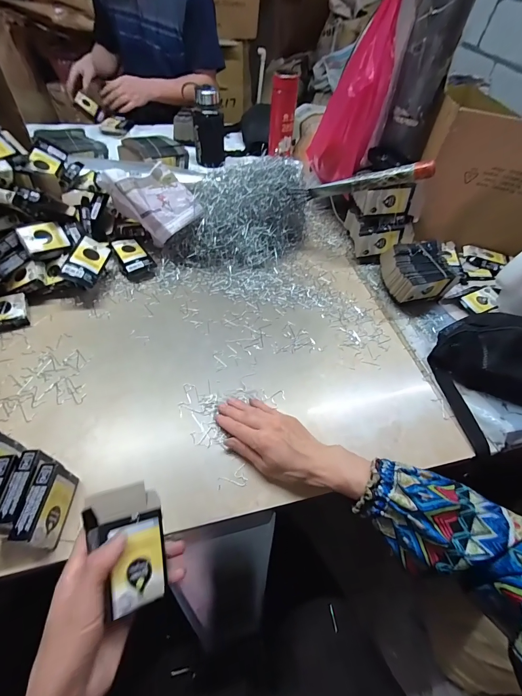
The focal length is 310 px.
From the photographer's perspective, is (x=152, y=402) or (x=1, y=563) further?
(x=152, y=402)

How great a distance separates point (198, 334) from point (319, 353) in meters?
0.206

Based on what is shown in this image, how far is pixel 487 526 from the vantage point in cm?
28.7

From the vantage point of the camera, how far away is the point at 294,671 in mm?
427

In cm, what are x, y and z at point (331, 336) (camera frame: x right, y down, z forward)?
(12.2, -1.9, 54.8)

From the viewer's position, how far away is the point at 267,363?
50.5 cm

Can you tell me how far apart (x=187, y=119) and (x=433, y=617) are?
61.34 inches

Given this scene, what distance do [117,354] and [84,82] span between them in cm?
105.7

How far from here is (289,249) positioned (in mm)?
680

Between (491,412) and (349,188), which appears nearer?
(491,412)

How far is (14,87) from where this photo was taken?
195.2 cm

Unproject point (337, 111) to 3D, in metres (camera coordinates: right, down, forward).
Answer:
(0.151, -0.466, 0.619)

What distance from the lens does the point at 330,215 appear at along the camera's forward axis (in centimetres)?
79.2

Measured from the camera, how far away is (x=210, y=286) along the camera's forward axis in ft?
1.978

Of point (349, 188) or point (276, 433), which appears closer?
point (276, 433)

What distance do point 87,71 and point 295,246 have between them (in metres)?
0.990

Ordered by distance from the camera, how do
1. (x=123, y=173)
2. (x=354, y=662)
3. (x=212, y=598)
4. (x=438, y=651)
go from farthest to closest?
(x=438, y=651)
(x=123, y=173)
(x=354, y=662)
(x=212, y=598)

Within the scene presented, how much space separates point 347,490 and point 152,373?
31.4cm

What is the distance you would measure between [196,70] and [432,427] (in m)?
1.302

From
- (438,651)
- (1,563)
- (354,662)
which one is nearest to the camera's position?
(1,563)

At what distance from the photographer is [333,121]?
63.1 cm

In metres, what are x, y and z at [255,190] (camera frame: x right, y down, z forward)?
(-0.011, -0.298, 0.593)

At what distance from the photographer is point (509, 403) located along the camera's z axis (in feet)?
1.591
